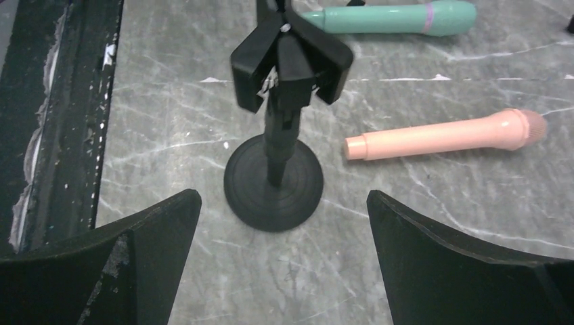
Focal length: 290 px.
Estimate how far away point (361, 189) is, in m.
0.338
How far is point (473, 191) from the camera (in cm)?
35.0
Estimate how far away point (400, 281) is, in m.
0.105
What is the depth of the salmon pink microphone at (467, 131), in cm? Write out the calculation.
True span ≈ 23.4 cm
Edge pixels: (345, 140), (546, 126)
Apparent span = √((546 - 345)² + (140 - 126)²) = 201 px
Distance from the camera = focal length × true span / apparent span = 290 × 23.4 / 201 = 33.8 cm
